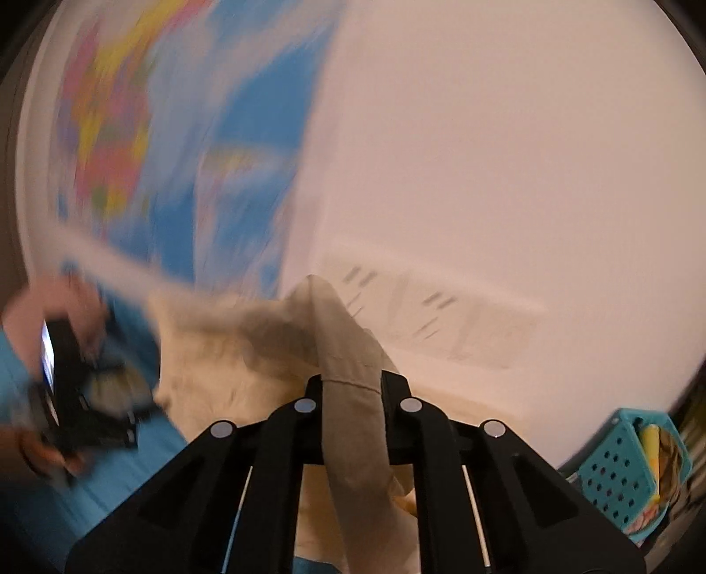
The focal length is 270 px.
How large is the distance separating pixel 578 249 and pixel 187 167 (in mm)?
490

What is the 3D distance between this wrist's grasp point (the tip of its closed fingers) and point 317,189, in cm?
18.3

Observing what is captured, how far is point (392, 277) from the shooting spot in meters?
0.297

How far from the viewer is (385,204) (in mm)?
255

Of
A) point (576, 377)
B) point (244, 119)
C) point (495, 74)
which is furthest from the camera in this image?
point (576, 377)

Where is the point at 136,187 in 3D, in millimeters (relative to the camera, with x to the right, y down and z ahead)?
(-327, -151, 288)

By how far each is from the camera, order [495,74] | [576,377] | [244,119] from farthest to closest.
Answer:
1. [576,377]
2. [244,119]
3. [495,74]

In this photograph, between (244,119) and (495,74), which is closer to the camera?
(495,74)

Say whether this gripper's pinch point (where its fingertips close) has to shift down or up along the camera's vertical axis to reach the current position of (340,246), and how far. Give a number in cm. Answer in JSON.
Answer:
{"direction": "up", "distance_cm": 7.8}

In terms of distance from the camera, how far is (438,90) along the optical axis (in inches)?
7.91

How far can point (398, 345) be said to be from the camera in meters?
0.338

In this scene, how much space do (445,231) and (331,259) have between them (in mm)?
123

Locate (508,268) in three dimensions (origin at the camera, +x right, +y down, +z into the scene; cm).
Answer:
(17.6, -2.3, 27.5)

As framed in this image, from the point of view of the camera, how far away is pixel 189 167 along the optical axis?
26.1cm

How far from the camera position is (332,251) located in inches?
10.74

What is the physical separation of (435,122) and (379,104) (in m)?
0.057

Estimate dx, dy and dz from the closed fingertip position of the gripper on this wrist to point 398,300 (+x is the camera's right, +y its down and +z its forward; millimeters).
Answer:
(50, -22, 181)

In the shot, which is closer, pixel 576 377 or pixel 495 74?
pixel 495 74

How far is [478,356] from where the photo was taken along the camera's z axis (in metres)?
0.326

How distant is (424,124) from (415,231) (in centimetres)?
11.1

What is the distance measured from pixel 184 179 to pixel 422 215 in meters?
0.287

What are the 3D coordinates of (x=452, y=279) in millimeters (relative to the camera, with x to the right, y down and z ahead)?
(110, -9, 291)

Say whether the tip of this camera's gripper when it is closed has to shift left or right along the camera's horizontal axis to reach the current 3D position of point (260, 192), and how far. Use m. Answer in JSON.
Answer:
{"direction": "left", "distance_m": 0.099}

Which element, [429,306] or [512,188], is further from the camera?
[429,306]

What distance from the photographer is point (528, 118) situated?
0.197 m

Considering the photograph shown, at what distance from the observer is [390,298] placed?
0.310m

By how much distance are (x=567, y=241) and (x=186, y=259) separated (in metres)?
0.480
